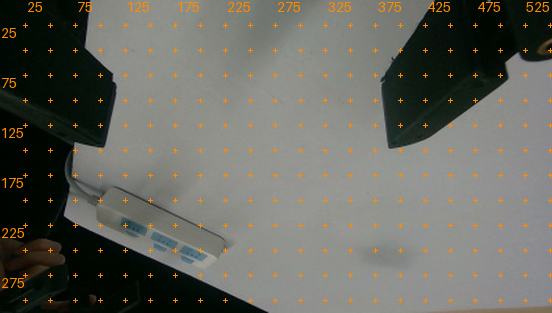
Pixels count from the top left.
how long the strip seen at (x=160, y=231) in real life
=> About 6.4 inches
